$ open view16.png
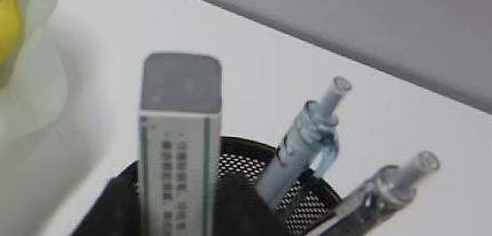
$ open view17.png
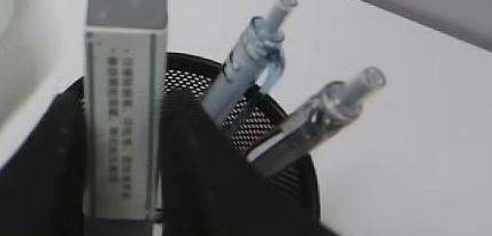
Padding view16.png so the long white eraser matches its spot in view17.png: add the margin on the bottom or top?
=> bottom
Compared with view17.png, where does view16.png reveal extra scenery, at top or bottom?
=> top
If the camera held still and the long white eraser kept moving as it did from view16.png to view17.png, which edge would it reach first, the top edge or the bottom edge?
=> the top edge
